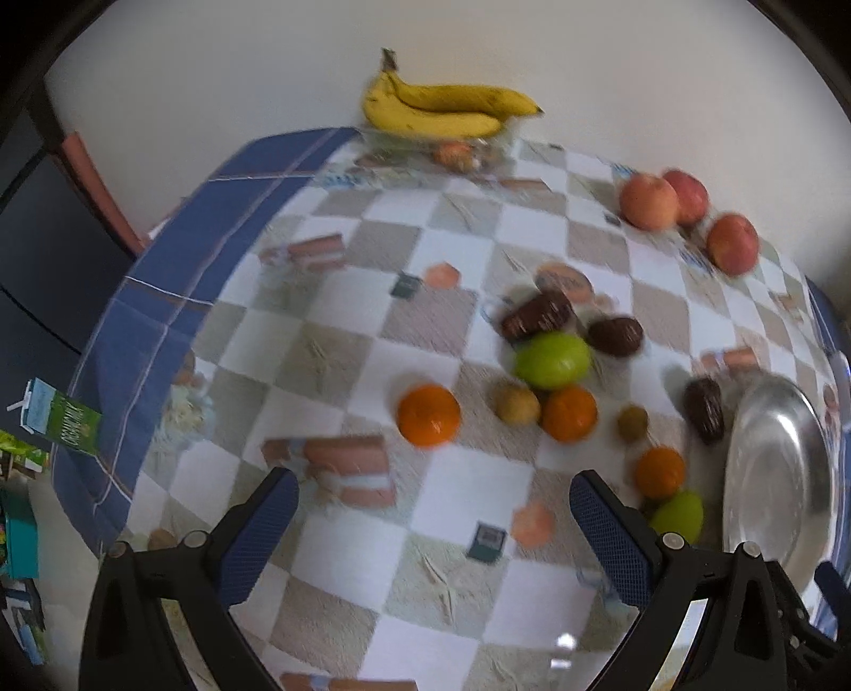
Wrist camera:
I need the width of the small orange at [430, 411]. A rough figure will do. Use a full sentence. The small orange at [430, 411] is approximately 4 cm in width.
What's the spatial distance between the small orange at [430, 411] and the green fruit at [557, 358]? A rough figure will do. Use a full sentence. distance from the small orange at [430, 411] to the green fruit at [557, 358] is roughly 9 cm
width check, the small yellow fruit at [518, 406] vs 1.2 cm: is it wider
(Y/N) Y
